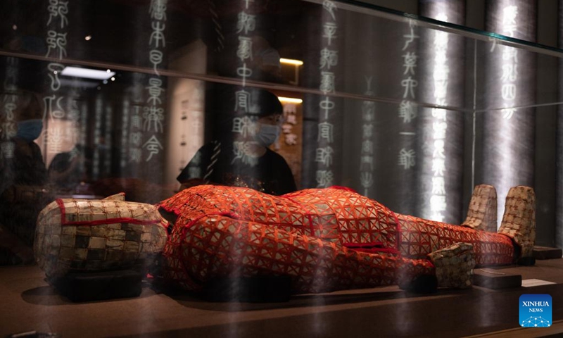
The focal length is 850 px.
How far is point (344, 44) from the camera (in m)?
2.52
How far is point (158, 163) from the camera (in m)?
2.25
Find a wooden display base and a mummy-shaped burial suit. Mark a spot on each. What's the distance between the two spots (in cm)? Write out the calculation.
Wooden display base: at (99, 285), depth ≈ 231.8 cm
Mummy-shaped burial suit: at (277, 238), depth ≈ 251.0 cm
Gap in the image plane ≈ 49.6 cm
Depth gap = 251.0 - 231.8 = 19.2 cm
Distance = √(gap in the image plane² + depth gap²) = √(49.6² + 19.2²) = 53.2 cm
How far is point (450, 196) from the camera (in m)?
2.88
